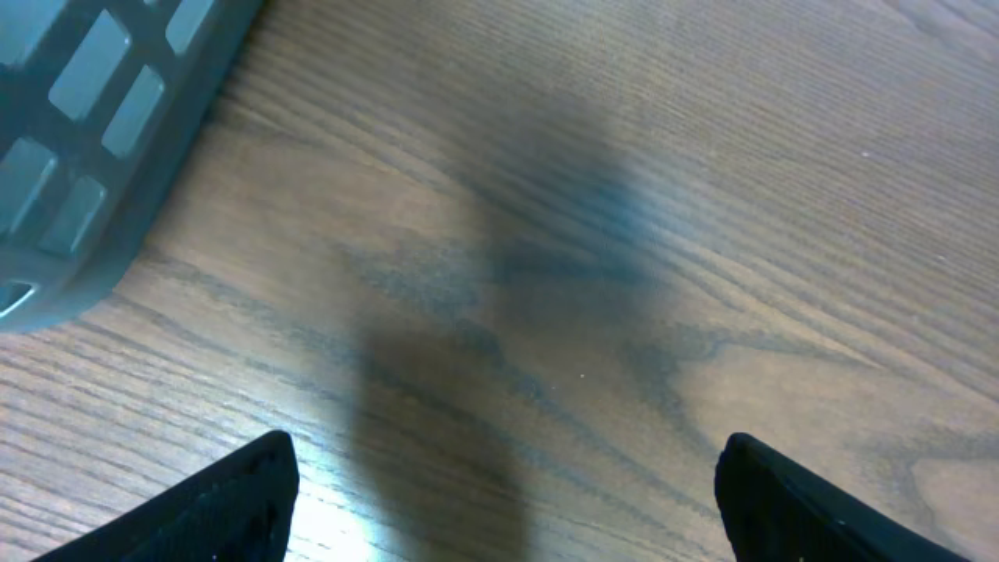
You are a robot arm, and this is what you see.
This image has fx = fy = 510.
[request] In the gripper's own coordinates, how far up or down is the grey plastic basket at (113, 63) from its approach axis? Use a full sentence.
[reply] The TCP, moving up or down in the end effector's frame to center on the grey plastic basket at (113, 63), needs to go 6.6 centimetres up.
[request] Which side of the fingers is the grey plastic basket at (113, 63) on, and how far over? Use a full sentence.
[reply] Relative to the jaws, the side-to-side position of the grey plastic basket is 10.1 centimetres left.
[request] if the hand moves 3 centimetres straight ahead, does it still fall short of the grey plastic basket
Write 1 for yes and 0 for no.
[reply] 1
